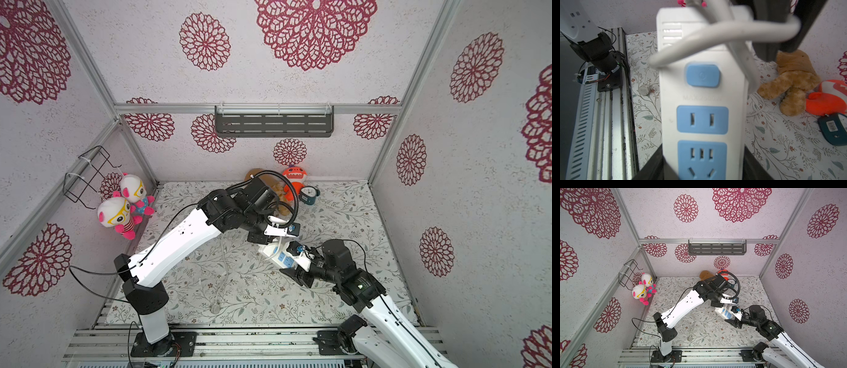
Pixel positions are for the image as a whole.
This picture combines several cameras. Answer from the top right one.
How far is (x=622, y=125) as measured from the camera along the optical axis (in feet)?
0.978

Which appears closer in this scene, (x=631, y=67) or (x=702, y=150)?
(x=702, y=150)

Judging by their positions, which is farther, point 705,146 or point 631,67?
point 631,67

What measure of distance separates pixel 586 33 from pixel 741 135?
15.50 inches

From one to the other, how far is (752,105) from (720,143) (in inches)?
14.28

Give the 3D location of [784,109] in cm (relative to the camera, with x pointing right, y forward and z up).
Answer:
(29.5, 36.0, -7.3)

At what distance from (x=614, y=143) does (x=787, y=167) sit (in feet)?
1.578

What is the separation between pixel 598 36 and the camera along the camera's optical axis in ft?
0.911

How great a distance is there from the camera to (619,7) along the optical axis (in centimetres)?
51.7

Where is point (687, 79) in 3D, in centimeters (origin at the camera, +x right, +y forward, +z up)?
(-0.9, 6.2, 0.5)

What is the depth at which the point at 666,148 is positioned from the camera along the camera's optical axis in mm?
69

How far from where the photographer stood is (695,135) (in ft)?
0.220

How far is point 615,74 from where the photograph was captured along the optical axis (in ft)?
1.245

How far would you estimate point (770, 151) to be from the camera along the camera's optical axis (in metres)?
0.298

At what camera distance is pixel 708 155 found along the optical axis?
2.68 inches

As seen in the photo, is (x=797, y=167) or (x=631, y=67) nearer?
(x=797, y=167)
